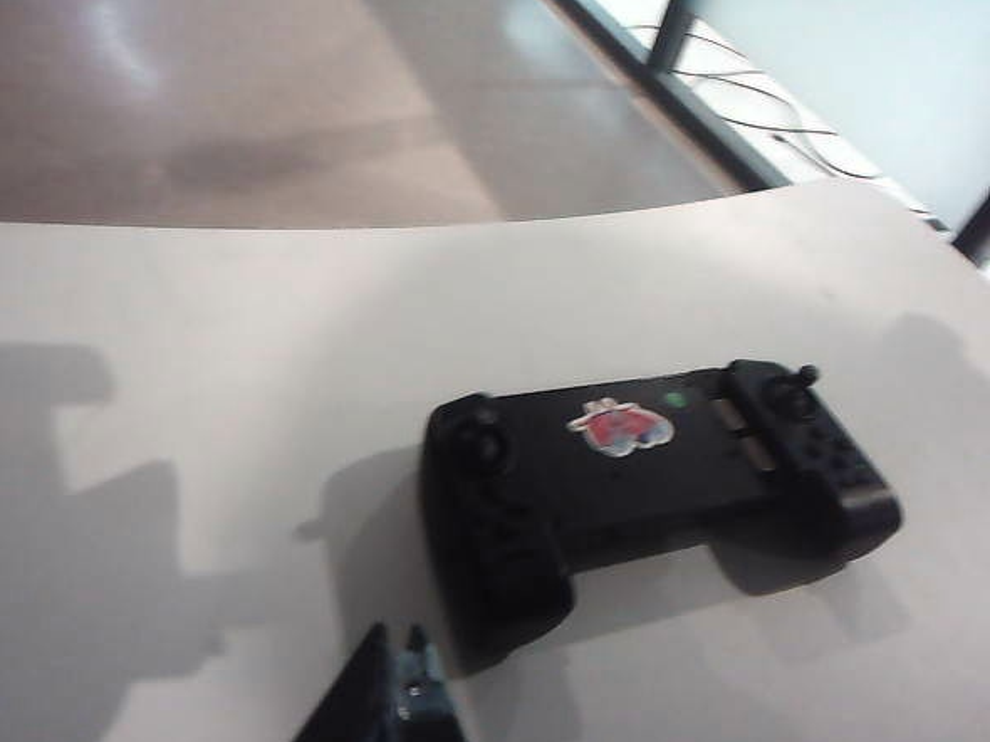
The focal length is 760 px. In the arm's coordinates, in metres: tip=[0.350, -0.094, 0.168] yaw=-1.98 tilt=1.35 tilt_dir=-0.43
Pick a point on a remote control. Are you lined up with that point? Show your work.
Remote control: at (655, 482)
Going straight down, the gripper lands: below the image
Error right in the image ≈ 0.117 m
Error up in the image ≈ 0.182 m
Image right, in the arm's axes = (cos(yaw), sin(yaw)) = (cos(-1.98), sin(-1.98)) = (-0.398, -0.917)
Image up, in the arm's axes = (-sin(yaw), cos(yaw)) = (0.917, -0.398)
Move = error right × image right + error up × image up = 0.117 × (-0.398, -0.917) + 0.182 × (0.917, -0.398) = (0.120, -0.180) m
New position = tip + move = (0.350, -0.094) + (0.120, -0.180) = (0.470, -0.274) m
Length of the move = √(0.120² + (-0.180)²) = 0.216 m
Lined up (within 0.02 m)? 0.216 ≥ 0.02, so no
